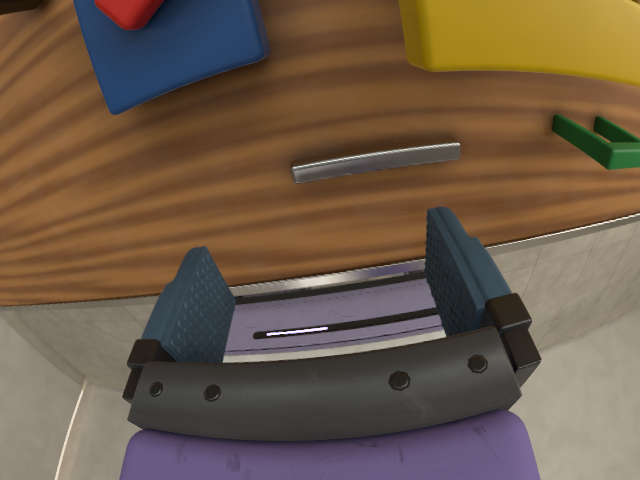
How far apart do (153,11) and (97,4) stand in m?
0.048

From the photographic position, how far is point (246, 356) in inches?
17.70

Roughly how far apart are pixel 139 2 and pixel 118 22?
0.023 meters

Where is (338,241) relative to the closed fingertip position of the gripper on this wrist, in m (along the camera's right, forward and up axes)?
(0.023, 0.246, 0.007)

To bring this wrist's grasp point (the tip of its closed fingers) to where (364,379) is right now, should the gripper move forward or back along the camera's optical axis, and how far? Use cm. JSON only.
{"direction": "back", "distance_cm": 7.3}

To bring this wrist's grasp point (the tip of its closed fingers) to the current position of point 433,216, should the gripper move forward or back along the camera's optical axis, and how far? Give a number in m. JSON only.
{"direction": "back", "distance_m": 0.022}

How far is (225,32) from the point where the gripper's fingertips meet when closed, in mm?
190

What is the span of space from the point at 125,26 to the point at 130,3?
0.019m

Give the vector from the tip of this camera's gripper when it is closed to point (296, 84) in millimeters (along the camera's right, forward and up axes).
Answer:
(-22, 125, 157)

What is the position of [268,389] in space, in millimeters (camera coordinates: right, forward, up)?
(-12, 60, -34)

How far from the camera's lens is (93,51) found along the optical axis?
172 millimetres

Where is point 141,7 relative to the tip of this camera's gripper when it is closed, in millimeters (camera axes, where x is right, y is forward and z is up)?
(-128, 8, 176)

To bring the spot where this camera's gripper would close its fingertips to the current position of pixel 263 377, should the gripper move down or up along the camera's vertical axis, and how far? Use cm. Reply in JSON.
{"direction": "down", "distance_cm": 2.3}

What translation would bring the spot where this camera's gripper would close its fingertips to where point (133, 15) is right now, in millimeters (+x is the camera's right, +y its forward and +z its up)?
(-135, 10, 171)

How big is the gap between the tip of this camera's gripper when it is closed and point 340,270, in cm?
28.2

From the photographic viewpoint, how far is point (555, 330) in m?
2.299

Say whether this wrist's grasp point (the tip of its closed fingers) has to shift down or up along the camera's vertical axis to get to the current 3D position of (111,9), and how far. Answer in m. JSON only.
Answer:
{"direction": "up", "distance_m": 0.179}

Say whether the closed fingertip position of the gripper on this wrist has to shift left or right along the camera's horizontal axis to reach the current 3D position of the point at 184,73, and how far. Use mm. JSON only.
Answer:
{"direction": "left", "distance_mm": 111}

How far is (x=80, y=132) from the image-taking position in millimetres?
264

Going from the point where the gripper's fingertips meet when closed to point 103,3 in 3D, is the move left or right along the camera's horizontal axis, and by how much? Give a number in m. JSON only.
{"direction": "left", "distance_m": 0.161}
